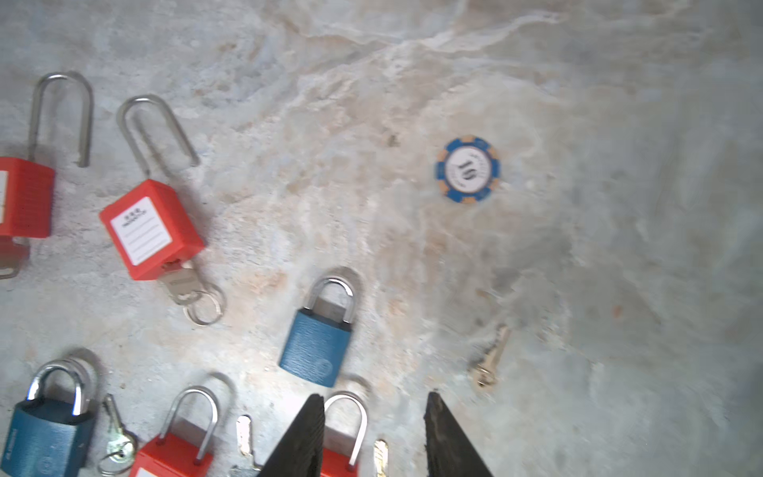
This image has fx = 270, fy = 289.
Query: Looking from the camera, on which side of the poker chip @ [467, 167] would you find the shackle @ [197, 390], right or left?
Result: left
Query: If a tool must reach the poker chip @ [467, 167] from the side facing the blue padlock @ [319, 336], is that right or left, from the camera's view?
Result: left
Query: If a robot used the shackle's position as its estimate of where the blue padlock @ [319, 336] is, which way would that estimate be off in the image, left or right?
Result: left
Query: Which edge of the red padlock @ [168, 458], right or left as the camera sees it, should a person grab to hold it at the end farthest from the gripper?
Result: left
